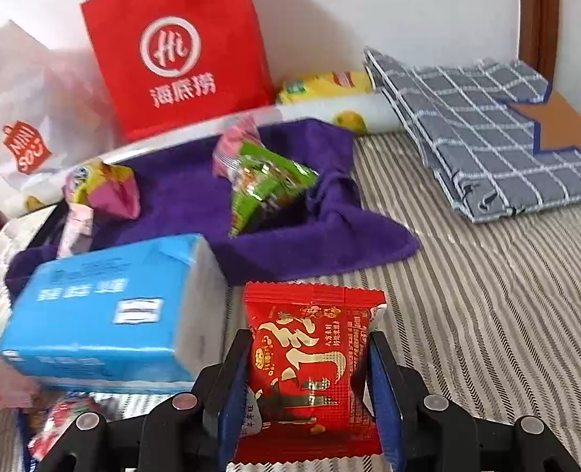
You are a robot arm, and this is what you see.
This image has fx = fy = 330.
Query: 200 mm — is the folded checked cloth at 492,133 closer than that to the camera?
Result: no
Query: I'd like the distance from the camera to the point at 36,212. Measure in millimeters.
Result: around 427 mm
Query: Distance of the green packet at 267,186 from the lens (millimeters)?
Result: around 233 mm
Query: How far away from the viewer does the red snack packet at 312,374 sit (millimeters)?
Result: around 96 mm
